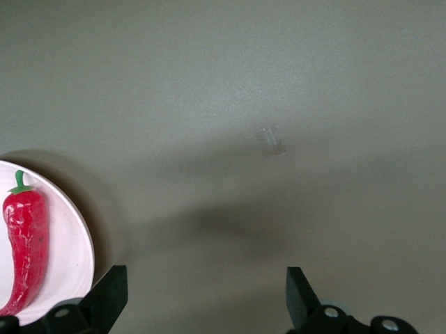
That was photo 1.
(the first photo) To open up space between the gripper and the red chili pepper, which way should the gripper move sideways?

Right.

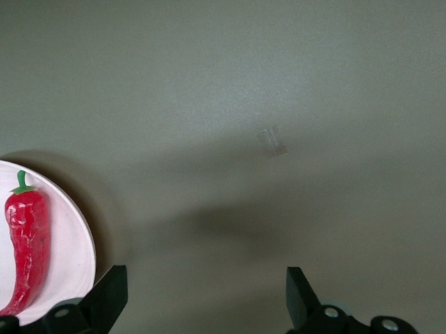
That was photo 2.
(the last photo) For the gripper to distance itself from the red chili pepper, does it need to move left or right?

Right.

